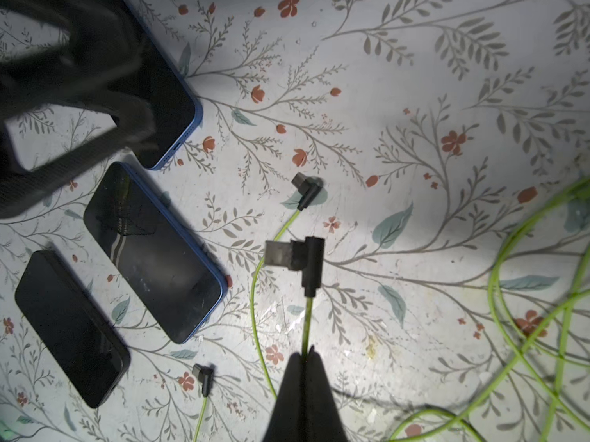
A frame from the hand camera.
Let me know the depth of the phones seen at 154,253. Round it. Estimated at 22 cm.
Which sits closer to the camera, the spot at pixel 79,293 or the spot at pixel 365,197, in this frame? The closer one is the spot at pixel 365,197.
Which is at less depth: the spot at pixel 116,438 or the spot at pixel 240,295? The spot at pixel 240,295 sits closer.
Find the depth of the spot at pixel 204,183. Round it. About 21 cm from the camera.
